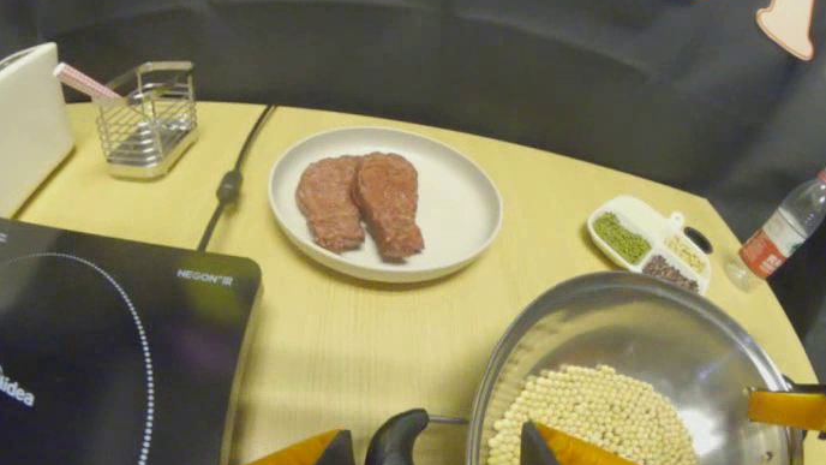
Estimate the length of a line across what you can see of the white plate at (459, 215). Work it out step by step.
True span ≈ 21.8 cm
Edge pixels: (271, 204), (502, 204)
Span in the image = 502 - 271 = 231 px
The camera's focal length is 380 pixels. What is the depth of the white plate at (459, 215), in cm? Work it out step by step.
Distance = focal length · true span / span in the image = 380 · 21.8 / 231 = 35.9 cm
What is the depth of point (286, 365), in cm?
23.7
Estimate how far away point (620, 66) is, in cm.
46.3
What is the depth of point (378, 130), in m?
0.405
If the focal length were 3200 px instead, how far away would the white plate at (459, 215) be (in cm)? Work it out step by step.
Distance = focal length · true span / span in the image = 3200 · 21.8 / 231 = 302.0 cm
